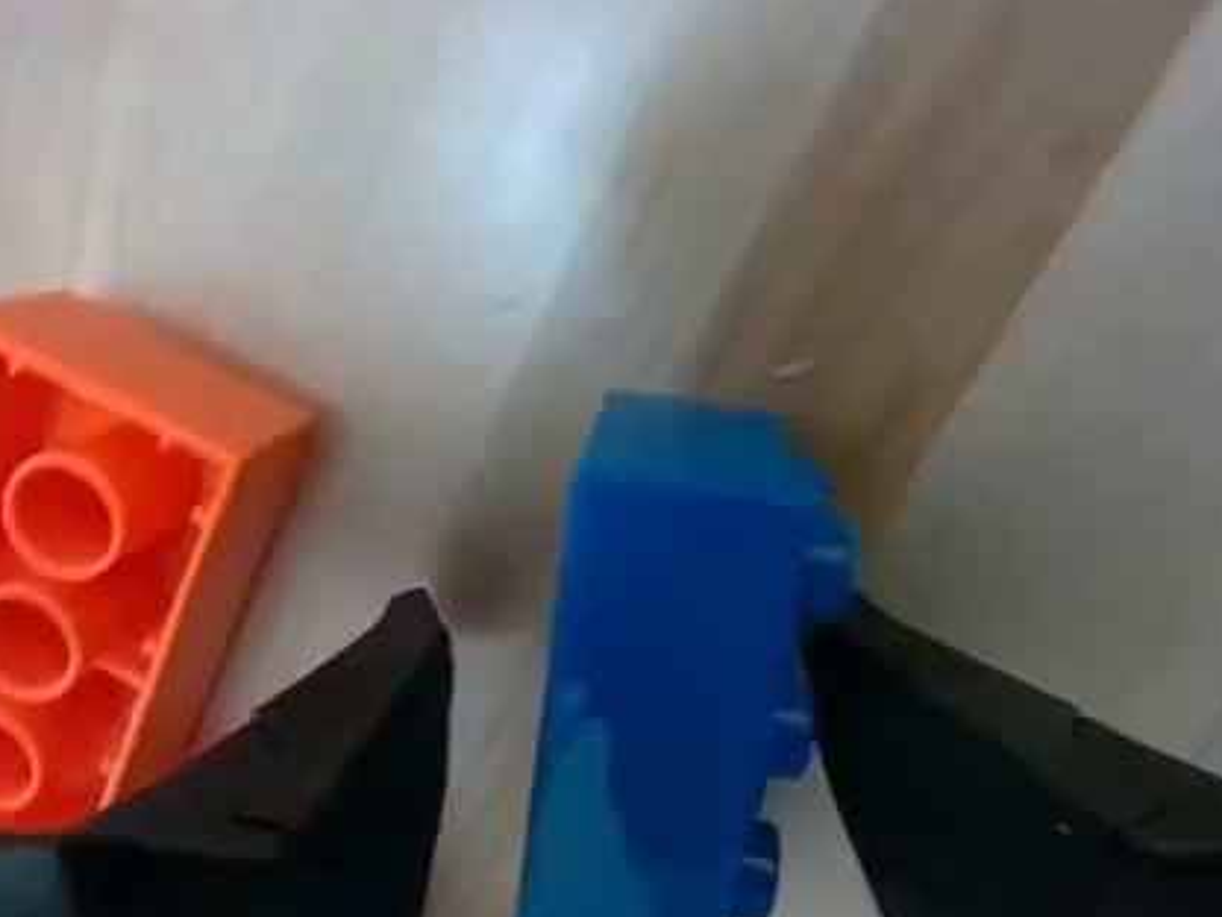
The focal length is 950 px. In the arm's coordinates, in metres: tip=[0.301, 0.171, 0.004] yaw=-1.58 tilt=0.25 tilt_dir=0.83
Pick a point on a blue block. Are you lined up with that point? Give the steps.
Blue block: at (677, 674)
Spot straight below the gripper: (628, 644)
Offset right in the image ~ 0.007 m
Offset up in the image ~ 0.008 m, after correcting for the viewing angle (in raw pixels, the point is below the landing spot)
Image right, in the arm's axes = (cos(yaw), sin(yaw)) = (cos(-1.58), sin(-1.58)) = (-0.009, -1.000)
Image up, in the arm's axes = (-sin(yaw), cos(yaw)) = (1.000, -0.009)
Move = offset right * image right + offset up * image up = 0.007 * (-0.009, -1.000) + 0.008 * (1.000, -0.009) = (0.008, -0.007) m
Goal = tip + move = (0.301, 0.171) + (0.008, -0.007) = (0.309, 0.164) m
Length of the move = sqrt(0.008**2 + (-0.007)**2) = 0.011 m
Lined up (within 0.02 m)? 0.011 < 0.02, so yes
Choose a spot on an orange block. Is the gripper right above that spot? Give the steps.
Orange block: at (63, 603)
Spot straight below the gripper: (628, 644)
Offset right in the image ~ -0.051 m
Offset up in the image ~ 0.011 m
Image right, in the arm's axes = (cos(yaw), sin(yaw)) = (cos(-1.58), sin(-1.58)) = (-0.009, -1.000)
Image up, in the arm's axes = (-sin(yaw), cos(yaw)) = (1.000, -0.009)
Move = offset right * image right + offset up * image up = -0.051 * (-0.009, -1.000) + 0.011 * (1.000, -0.009) = (0.011, 0.051) m
Goal = tip + move = (0.301, 0.171) + (0.011, 0.051) = (0.312, 0.222) m
Length of the move = sqrt(0.011**2 + 0.051**2) = 0.052 m
Lined up (within 0.02 m)? 0.052 >= 0.02, so no
